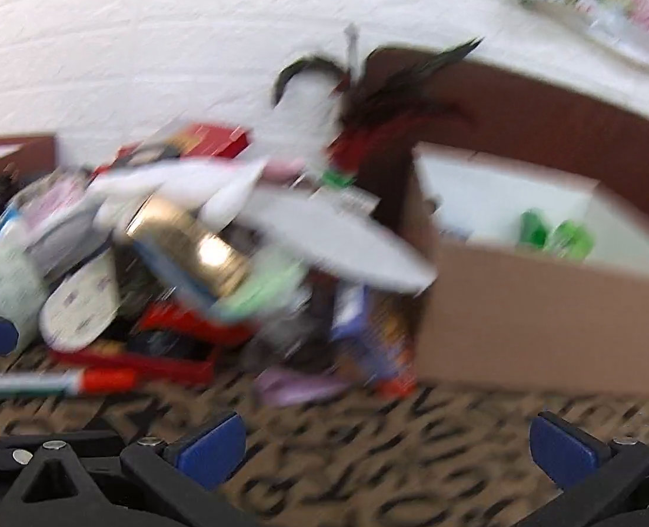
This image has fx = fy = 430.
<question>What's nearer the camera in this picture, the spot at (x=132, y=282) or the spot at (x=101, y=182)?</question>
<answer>the spot at (x=101, y=182)</answer>
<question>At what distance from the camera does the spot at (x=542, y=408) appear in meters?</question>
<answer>0.291 m</answer>
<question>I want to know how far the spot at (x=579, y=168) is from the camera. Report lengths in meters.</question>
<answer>0.510 m</answer>
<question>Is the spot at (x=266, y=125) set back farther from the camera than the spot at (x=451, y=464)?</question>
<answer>yep</answer>
